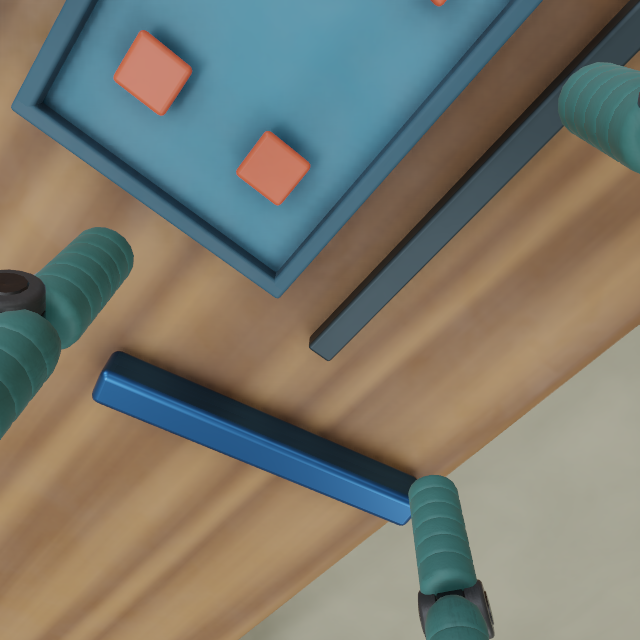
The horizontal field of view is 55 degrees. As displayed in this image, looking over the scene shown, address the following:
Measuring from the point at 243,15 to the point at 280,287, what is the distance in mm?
116

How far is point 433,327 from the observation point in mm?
328

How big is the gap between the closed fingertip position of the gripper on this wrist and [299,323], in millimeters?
166

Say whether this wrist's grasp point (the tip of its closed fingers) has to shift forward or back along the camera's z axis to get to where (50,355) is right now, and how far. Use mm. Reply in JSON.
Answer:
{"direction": "back", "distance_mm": 49}

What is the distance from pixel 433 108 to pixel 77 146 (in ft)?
0.491

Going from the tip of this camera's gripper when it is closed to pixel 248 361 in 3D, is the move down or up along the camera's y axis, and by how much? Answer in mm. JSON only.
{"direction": "down", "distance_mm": 28}

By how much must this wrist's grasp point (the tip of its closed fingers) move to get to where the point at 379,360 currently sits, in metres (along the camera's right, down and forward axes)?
(0.019, 0.027, 0.174)

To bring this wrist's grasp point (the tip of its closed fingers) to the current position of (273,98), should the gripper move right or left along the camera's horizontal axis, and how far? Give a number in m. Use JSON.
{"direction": "left", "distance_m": 0.033}

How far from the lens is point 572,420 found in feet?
4.645

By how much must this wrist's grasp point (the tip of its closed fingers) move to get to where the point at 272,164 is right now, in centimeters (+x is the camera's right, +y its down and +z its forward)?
(-3.4, -6.1, 9.0)

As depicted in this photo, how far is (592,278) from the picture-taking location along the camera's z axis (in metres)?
0.310

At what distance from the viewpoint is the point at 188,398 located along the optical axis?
1.098 feet

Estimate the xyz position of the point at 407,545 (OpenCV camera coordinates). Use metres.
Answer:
(0.236, 0.608, 1.646)

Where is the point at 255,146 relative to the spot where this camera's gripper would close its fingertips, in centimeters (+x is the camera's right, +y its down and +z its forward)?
(-4.1, -6.8, 8.8)

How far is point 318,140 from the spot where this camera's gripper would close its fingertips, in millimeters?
122

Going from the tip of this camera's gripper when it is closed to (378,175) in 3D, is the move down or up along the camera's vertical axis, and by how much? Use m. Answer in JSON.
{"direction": "up", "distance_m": 0.057}

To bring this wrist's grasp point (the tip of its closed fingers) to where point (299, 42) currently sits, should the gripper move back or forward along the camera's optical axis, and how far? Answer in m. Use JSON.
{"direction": "forward", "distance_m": 0.078}

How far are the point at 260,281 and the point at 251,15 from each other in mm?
112

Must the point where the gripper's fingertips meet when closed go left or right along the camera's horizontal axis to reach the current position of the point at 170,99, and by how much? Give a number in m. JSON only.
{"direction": "left", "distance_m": 0.074}

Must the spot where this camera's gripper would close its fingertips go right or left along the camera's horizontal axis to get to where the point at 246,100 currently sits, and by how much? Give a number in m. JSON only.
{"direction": "left", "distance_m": 0.045}
